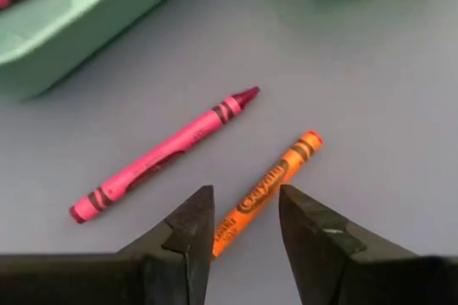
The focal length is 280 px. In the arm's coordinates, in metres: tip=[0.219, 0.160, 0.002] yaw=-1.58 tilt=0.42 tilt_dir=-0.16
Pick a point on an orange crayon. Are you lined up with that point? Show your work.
Orange crayon: at (243, 213)
Going straight down, the gripper lands at: (246, 196)
Offset right in the image ≈ -0.002 m
Offset up in the image ≈ -0.006 m
Image right, in the arm's axes = (cos(yaw), sin(yaw)) = (cos(-1.58), sin(-1.58)) = (-0.009, -1.000)
Image up, in the arm's axes = (-sin(yaw), cos(yaw)) = (1.000, -0.009)
Move = offset right × image right + offset up × image up = -0.002 × (-0.009, -1.000) + (-0.006) × (1.000, -0.009) = (-0.006, 0.002) m
Goal = tip + move = (0.219, 0.160) + (-0.006, 0.002) = (0.213, 0.162) m
Length of the move = √((-0.006)² + 0.002²) = 0.006 m
Lined up (within 0.02 m)? 0.006 < 0.02, so yes
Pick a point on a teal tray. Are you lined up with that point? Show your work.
Teal tray: at (34, 49)
Going straight down, the gripper lands at: (246, 196)
Offset right in the image ≈ -0.071 m
Offset up in the image ≈ 0.049 m
Image right, in the arm's axes = (cos(yaw), sin(yaw)) = (cos(-1.58), sin(-1.58)) = (-0.009, -1.000)
Image up, in the arm's axes = (-sin(yaw), cos(yaw)) = (1.000, -0.009)
Move = offset right × image right + offset up × image up = -0.071 × (-0.009, -1.000) + 0.049 × (1.000, -0.009) = (0.050, 0.071) m
Goal = tip + move = (0.219, 0.160) + (0.050, 0.071) = (0.269, 0.231) m
Length of the move = √(0.050² + 0.071²) = 0.087 m
Lined up (within 0.02 m)? 0.087 ≥ 0.02, so no
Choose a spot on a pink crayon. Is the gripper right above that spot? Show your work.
Pink crayon: at (149, 164)
Going straight down, the gripper lands at: (246, 196)
Offset right in the image ≈ -0.040 m
Offset up in the image ≈ 0.014 m
Image right, in the arm's axes = (cos(yaw), sin(yaw)) = (cos(-1.58), sin(-1.58)) = (-0.009, -1.000)
Image up, in the arm's axes = (-sin(yaw), cos(yaw)) = (1.000, -0.009)
Move = offset right × image right + offset up × image up = -0.040 × (-0.009, -1.000) + 0.014 × (1.000, -0.009) = (0.014, 0.040) m
Goal = tip + move = (0.219, 0.160) + (0.014, 0.040) = (0.233, 0.200) m
Length of the move = √(0.014² + 0.040²) = 0.042 m
Lined up (within 0.02 m)? 0.042 ≥ 0.02, so no
